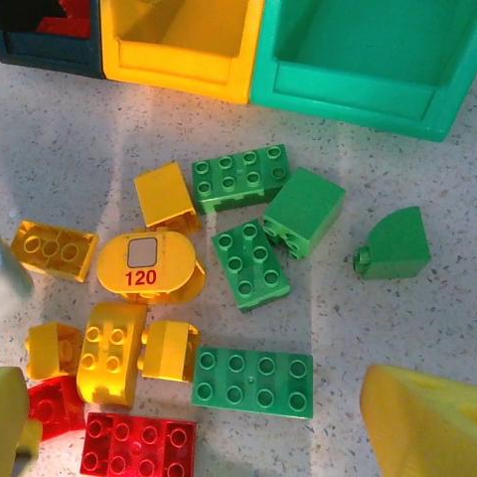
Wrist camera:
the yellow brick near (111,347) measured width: 34 millimetres
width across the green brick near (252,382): 31 millimetres
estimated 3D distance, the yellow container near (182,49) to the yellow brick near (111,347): 207 millimetres
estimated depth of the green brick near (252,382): 206 millimetres
